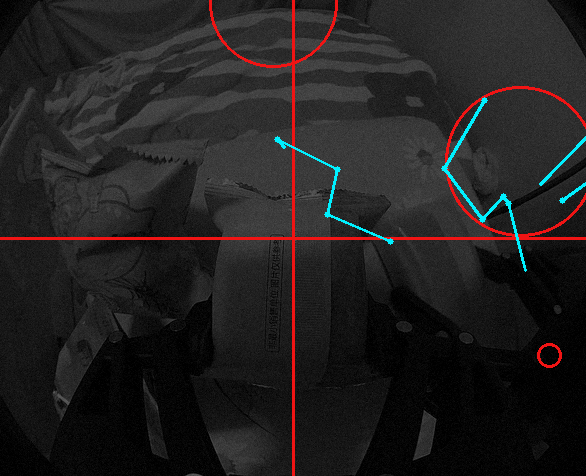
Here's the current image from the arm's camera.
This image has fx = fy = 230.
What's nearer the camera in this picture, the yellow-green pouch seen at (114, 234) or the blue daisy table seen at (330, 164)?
Looks like the yellow-green pouch.
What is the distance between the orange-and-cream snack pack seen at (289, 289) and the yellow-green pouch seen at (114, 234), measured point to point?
approx 64 mm
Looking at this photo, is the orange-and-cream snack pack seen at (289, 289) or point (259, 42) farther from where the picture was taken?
Point (259, 42) is the more distant one.
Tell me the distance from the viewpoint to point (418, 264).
115 mm from the camera.
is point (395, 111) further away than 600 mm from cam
No.
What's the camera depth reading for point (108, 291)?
Somewhere near 67 mm.
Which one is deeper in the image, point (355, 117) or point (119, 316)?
Point (355, 117) is the farther one.
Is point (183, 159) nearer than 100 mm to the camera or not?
Yes.
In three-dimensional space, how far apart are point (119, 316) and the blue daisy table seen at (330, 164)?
roughly 206 mm
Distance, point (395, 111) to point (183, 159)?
524 mm or so.
